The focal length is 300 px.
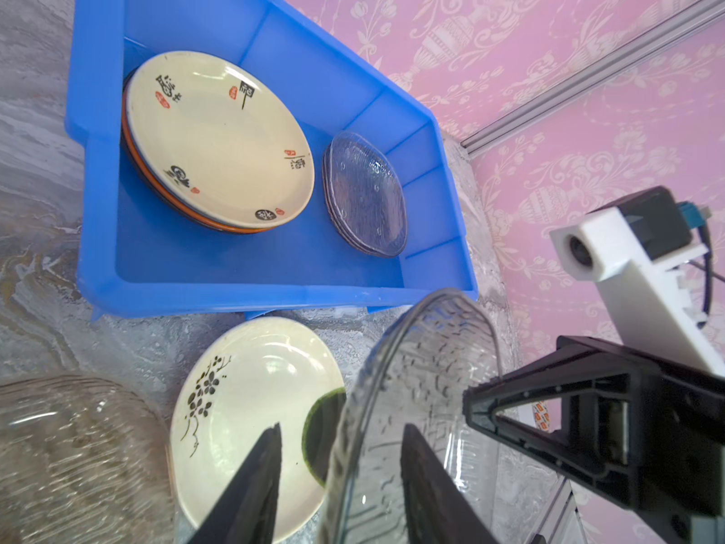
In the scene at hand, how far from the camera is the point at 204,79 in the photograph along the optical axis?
0.25 m

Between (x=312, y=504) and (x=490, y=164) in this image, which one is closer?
(x=312, y=504)

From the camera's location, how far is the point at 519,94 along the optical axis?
26.90 inches

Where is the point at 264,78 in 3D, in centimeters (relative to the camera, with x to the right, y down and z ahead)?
(-10.0, -18.3, 29.9)

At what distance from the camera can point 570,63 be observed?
2.059ft

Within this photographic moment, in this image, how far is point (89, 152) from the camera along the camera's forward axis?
0.13 metres

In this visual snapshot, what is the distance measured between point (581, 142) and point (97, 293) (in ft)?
2.77

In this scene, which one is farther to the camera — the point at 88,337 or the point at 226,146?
the point at 226,146

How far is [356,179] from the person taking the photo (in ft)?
1.29

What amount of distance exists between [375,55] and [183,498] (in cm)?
57.9

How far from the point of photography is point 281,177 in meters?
0.28

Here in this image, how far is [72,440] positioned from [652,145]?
2.925 ft

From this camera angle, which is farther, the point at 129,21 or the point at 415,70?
the point at 415,70

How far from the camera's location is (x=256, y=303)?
0.17m

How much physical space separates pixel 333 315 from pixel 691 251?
26.5 centimetres

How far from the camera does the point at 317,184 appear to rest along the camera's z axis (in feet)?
1.17

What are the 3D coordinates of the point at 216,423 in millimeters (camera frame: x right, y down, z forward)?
(-108, 105, 220)
